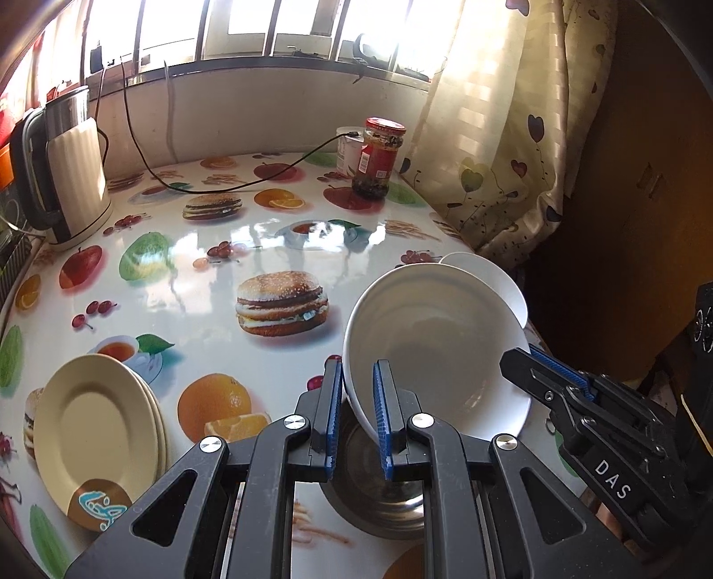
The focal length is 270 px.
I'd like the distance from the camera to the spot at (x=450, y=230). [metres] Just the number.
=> 0.43
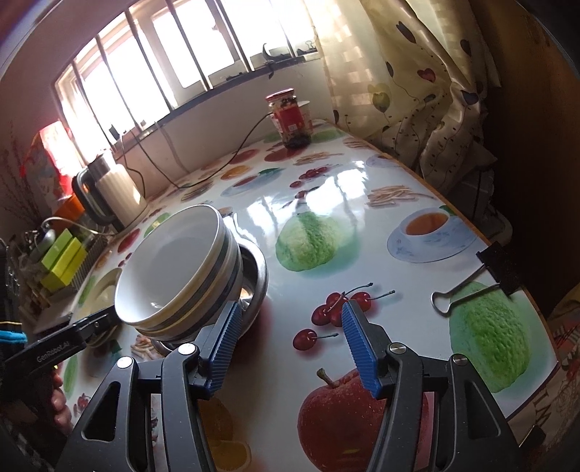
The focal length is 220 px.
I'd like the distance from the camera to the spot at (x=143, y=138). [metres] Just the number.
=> 0.57
